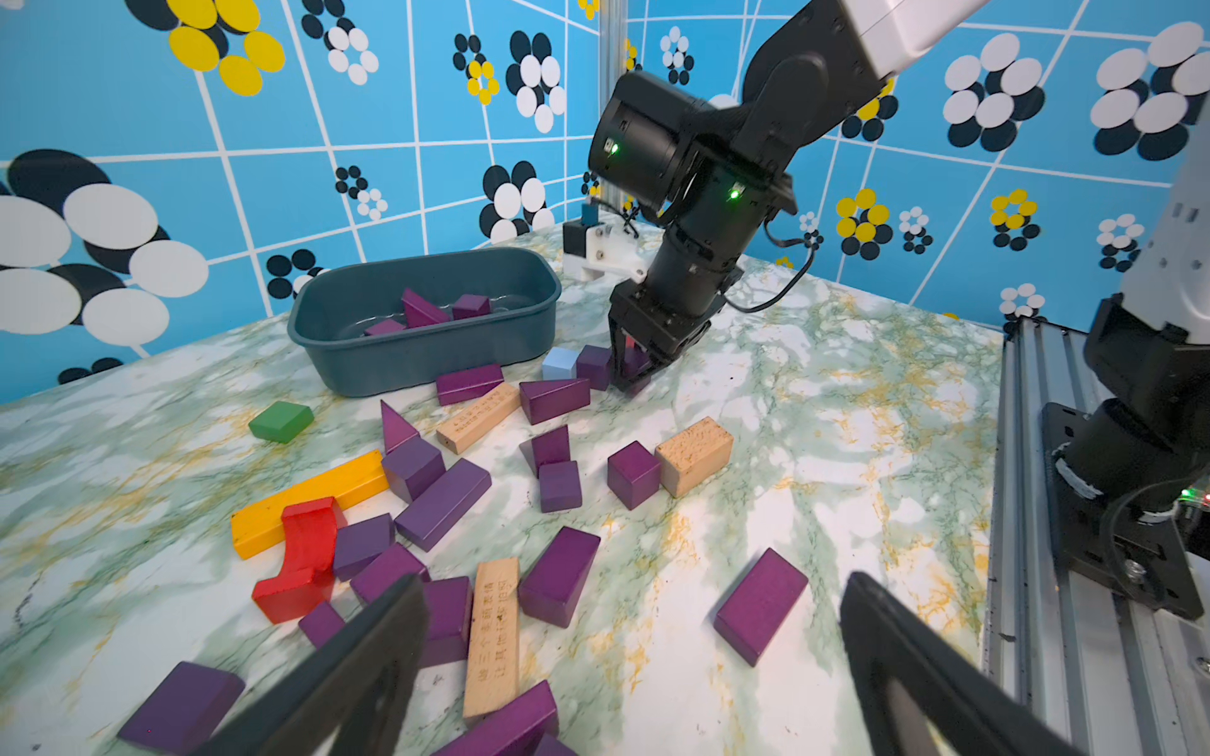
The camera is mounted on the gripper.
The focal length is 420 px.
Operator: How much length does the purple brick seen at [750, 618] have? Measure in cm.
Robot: 6 centimetres.
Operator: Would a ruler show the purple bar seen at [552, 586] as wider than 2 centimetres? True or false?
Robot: True.
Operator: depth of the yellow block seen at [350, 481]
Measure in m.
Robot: 0.31 metres.
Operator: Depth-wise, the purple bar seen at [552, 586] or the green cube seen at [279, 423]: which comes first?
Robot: The purple bar.
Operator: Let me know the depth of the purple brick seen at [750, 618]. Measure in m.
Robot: 0.24 metres.
